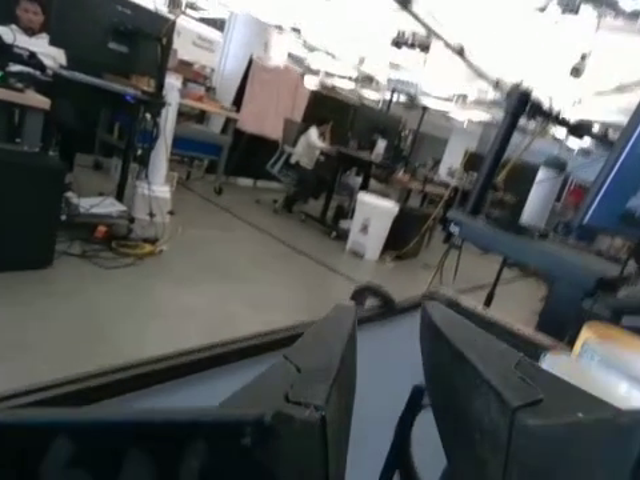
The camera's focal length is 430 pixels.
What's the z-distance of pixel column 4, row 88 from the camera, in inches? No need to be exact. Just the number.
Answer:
75
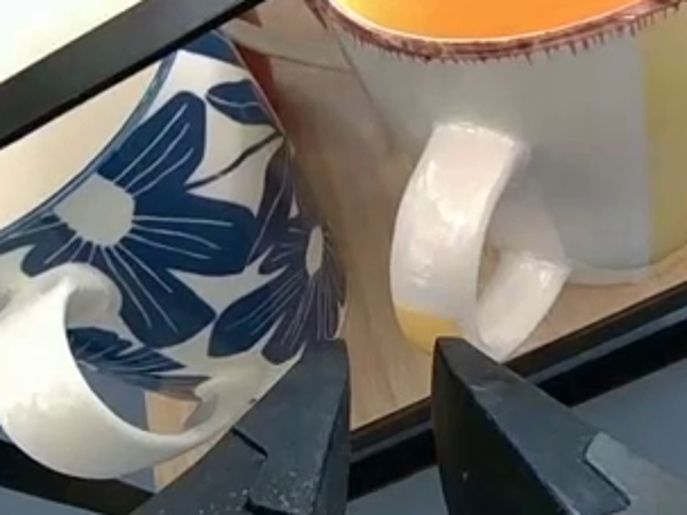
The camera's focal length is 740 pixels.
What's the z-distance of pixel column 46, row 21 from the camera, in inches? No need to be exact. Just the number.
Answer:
7
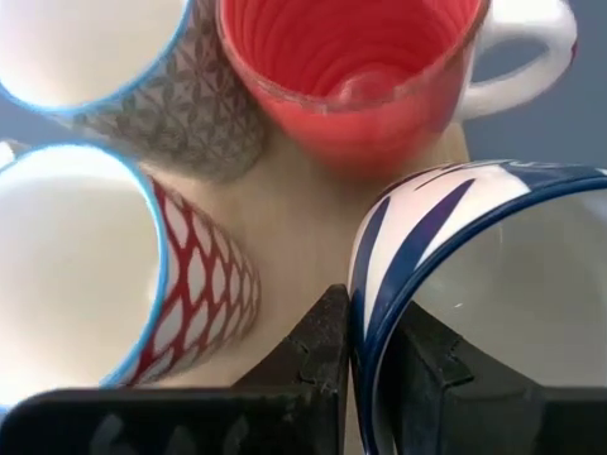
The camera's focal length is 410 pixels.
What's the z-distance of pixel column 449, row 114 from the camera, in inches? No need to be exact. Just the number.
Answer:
6
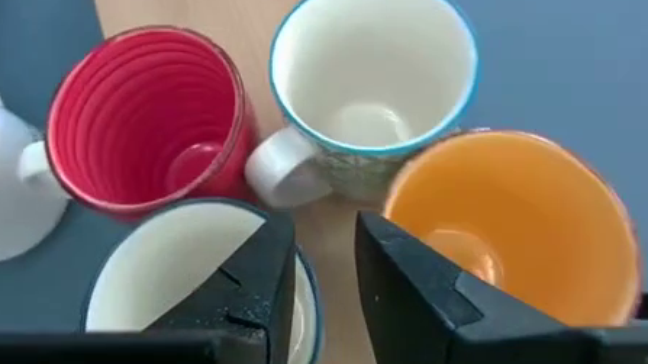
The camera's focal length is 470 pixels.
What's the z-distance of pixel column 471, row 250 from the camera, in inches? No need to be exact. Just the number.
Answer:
9
